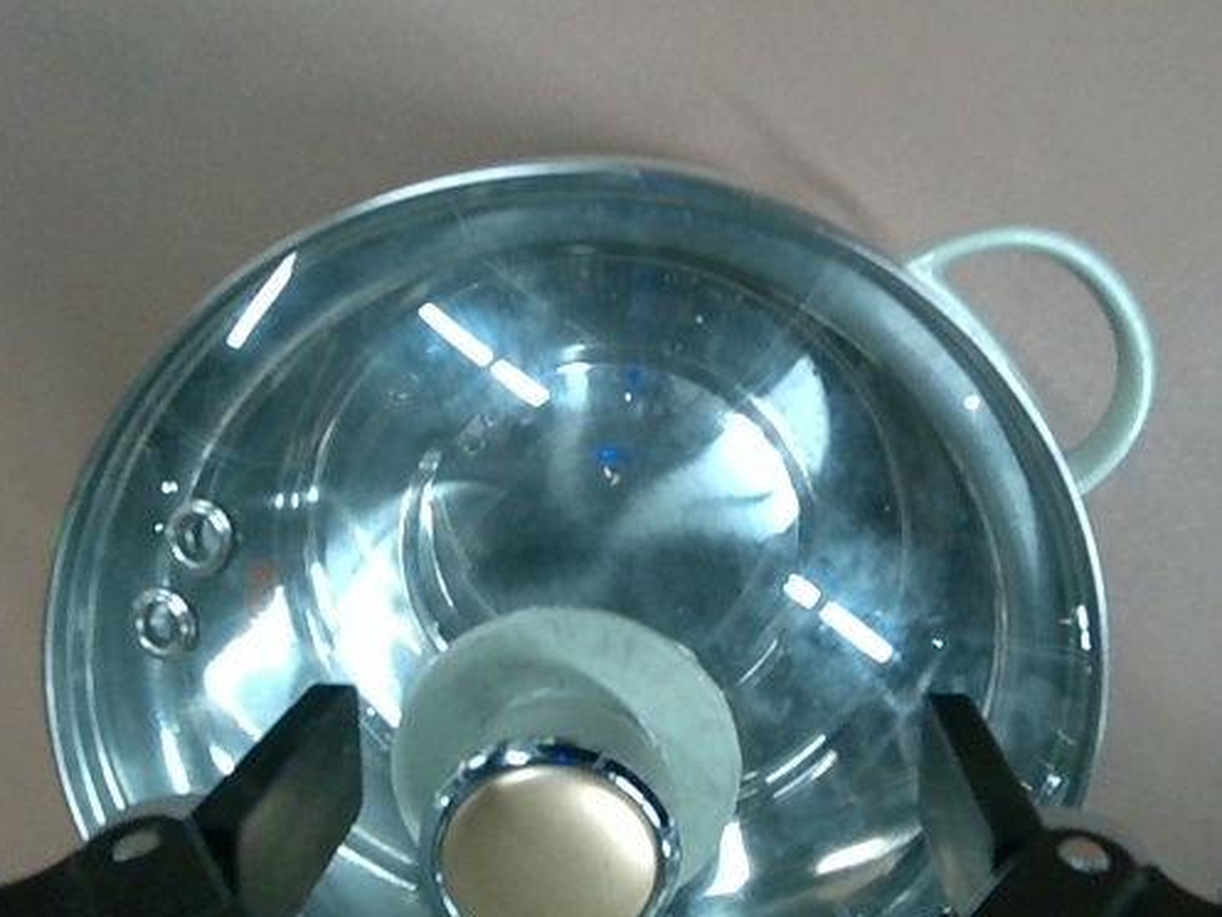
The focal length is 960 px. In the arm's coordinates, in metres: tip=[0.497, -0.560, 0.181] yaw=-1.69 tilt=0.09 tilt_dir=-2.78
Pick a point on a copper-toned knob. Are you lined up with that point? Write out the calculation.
Copper-toned knob: pixel (550, 859)
Spot straight below the gripper: (643, 720)
Offset right in the image ~ -0.016 m
Offset up in the image ~ -0.018 m
Image right, in the arm's axes = (cos(yaw), sin(yaw)) = (cos(-1.69), sin(-1.69)) = (-0.119, -0.993)
Image up, in the arm's axes = (-sin(yaw), cos(yaw)) = (0.993, -0.119)
Move = offset right * image right + offset up * image up = -0.016 * (-0.119, -0.993) + (-0.018) * (0.993, -0.119) = (-0.016, 0.018) m
Goal = tip + move = (0.497, -0.560) + (-0.016, 0.018) = (0.481, -0.542) m
Distance to move = sqrt((-0.016)**2 + 0.018**2) = 0.024 m
Lined up (within 0.02 m)? 0.024 >= 0.02, so no
